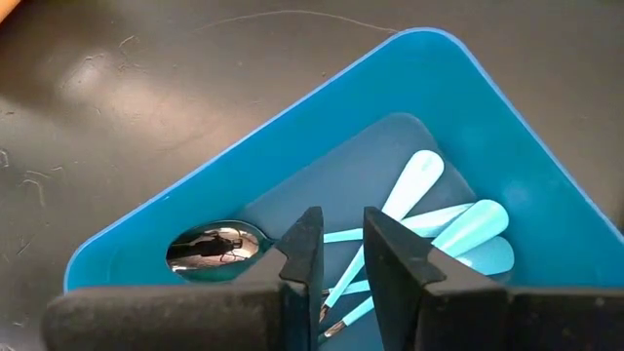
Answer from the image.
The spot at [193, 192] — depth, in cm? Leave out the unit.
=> 15.0
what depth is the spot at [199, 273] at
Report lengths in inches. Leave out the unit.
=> 6.4
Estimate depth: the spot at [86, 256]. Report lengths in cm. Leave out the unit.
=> 14.2
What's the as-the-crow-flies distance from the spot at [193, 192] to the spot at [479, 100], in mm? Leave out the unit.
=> 133
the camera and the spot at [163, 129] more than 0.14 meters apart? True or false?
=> true
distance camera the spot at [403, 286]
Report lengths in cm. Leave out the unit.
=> 7.1
